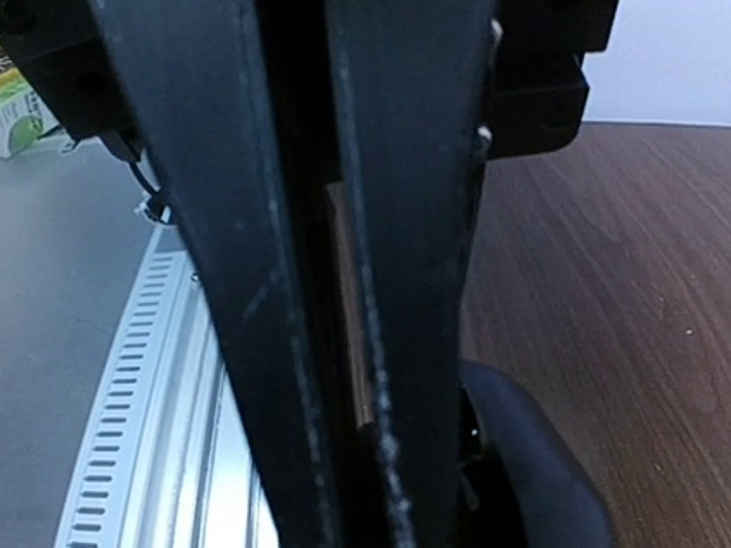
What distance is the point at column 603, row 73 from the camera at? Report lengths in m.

The point at column 603, row 73 sits about 0.692m away.

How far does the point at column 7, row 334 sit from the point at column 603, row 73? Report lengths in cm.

Best guess: 72.8cm.

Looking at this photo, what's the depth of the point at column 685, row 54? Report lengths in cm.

The depth is 67.7cm.

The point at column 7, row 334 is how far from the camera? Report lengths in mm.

Roughly 401mm.

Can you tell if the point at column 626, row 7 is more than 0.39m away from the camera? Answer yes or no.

yes

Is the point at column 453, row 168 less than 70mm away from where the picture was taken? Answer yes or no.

yes

